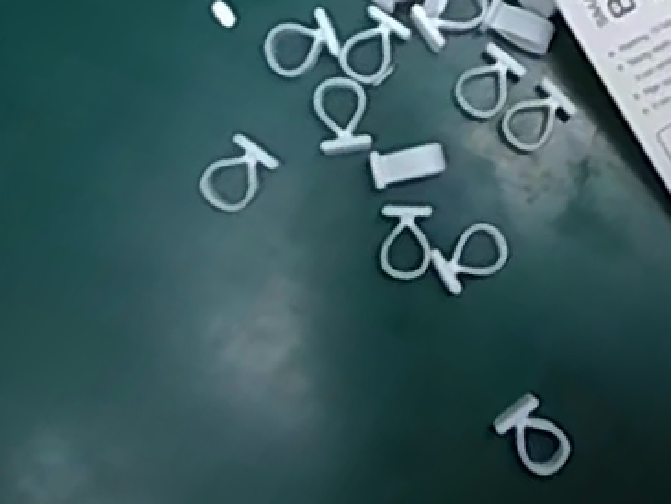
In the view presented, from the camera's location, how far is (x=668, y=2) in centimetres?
23.0

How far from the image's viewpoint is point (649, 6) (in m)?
0.231

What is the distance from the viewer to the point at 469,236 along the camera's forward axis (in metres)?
0.259

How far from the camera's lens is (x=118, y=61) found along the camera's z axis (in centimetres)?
27.5

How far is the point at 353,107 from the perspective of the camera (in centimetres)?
26.2

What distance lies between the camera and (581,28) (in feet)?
0.780

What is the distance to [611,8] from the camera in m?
0.233

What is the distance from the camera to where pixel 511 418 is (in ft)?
0.849
